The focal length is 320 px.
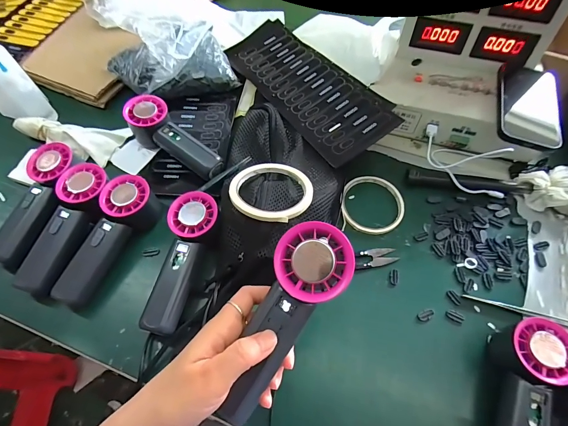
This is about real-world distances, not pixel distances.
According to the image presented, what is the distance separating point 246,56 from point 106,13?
0.673ft

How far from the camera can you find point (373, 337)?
13.99 inches

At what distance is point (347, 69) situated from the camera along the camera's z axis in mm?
487

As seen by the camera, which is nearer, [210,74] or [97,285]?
[97,285]

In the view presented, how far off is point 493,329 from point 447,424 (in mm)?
112

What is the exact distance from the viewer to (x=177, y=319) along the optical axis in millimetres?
338

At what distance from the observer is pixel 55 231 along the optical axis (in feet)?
1.22

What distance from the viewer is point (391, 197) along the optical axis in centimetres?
44.1

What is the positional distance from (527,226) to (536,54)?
0.830 feet

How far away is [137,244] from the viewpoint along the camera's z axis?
403 millimetres

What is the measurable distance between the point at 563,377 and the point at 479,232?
6.92 inches

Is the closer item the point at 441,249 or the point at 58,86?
the point at 441,249

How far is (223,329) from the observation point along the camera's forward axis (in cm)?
23.2

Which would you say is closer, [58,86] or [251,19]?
[58,86]

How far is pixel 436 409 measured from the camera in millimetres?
319

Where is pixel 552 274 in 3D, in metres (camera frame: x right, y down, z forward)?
(0.322, 0.073, 0.383)

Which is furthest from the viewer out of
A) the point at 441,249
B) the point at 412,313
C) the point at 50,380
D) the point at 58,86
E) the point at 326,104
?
the point at 50,380

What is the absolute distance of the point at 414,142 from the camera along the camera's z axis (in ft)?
1.62

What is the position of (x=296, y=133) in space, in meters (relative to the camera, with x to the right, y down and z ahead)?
(0.018, -0.111, 0.448)

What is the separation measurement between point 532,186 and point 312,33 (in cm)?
40.3

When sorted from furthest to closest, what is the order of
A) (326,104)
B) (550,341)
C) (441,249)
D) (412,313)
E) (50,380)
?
(50,380) → (326,104) → (441,249) → (412,313) → (550,341)

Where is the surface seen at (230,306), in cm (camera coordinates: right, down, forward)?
(-4.2, 7.3, 24.8)

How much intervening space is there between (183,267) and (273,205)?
12.0 centimetres
